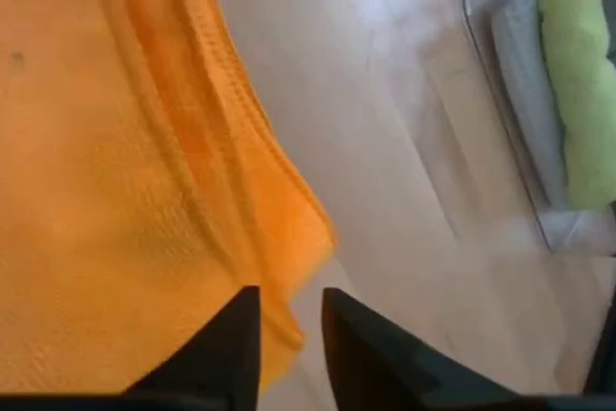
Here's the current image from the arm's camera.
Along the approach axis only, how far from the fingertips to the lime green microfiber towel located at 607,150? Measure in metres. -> About 0.204 m along the axis.
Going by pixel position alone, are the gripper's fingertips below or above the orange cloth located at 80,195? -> The gripper's fingertips appear below the orange cloth located at 80,195 in the photo.
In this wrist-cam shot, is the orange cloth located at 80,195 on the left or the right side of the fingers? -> left
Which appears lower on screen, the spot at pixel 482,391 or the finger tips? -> In the photo, the spot at pixel 482,391 appears lower than the finger tips.
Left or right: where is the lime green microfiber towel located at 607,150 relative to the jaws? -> For the lime green microfiber towel located at 607,150, it's right.
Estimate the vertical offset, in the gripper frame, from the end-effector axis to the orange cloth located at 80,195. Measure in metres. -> For the arm to point straight at the orange cloth located at 80,195, its up/down shift in the end effector's frame is 0.021 m up.
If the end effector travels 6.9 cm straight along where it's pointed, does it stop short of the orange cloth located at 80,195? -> no
